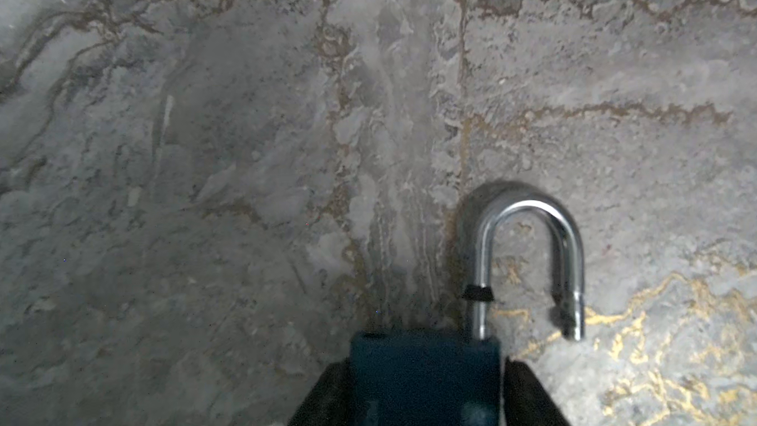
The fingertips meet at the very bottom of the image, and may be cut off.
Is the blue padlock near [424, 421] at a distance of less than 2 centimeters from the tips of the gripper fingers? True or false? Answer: True
